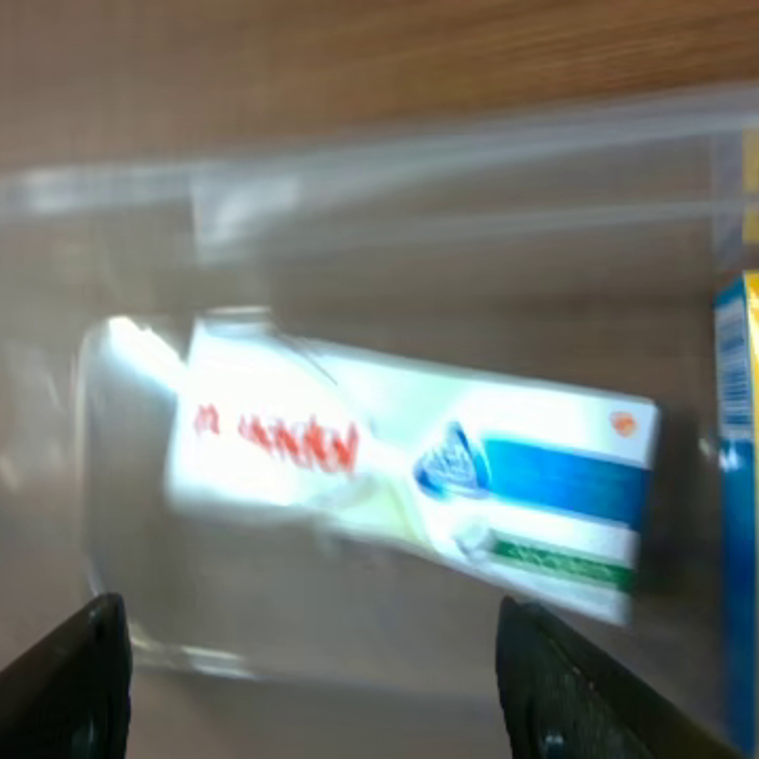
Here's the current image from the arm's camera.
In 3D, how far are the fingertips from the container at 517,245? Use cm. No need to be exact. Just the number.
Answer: 13
